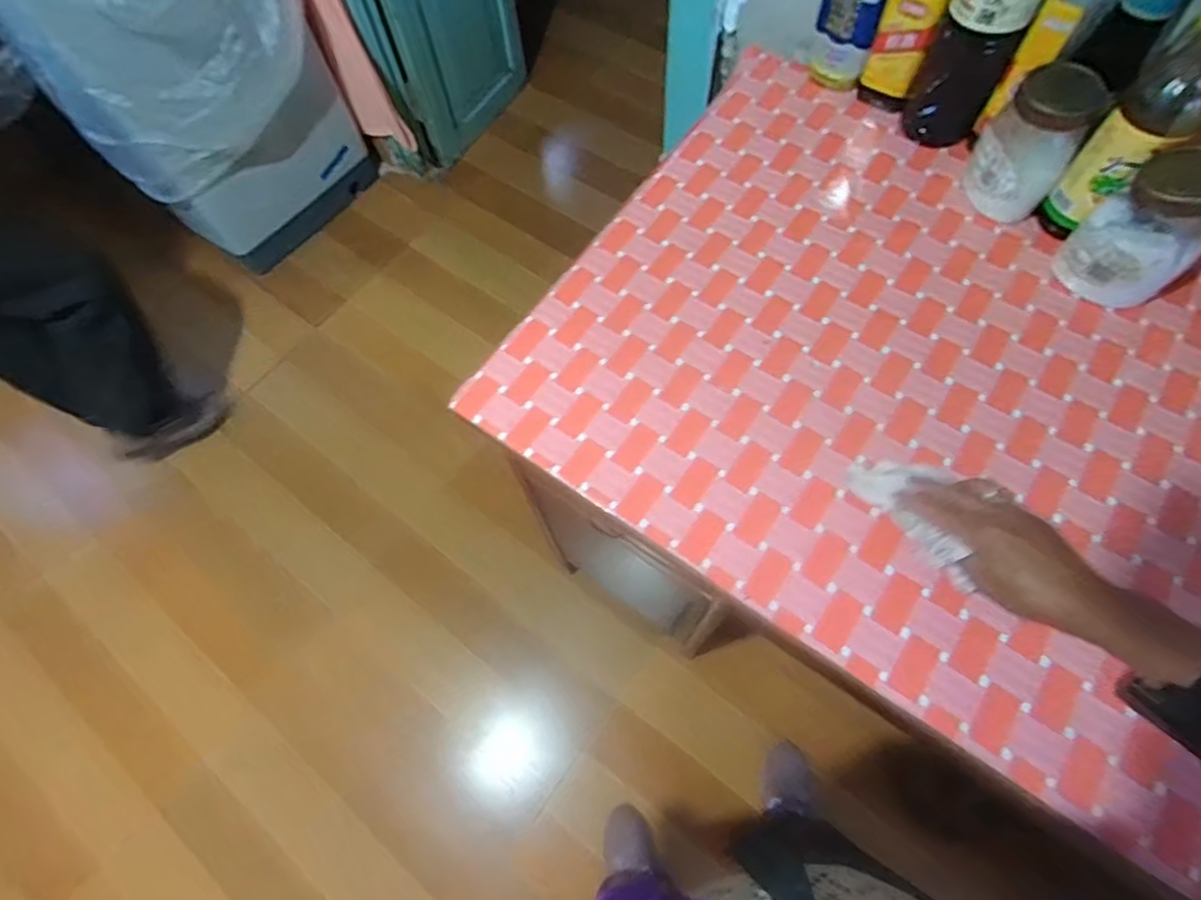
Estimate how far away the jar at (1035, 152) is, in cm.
63.0
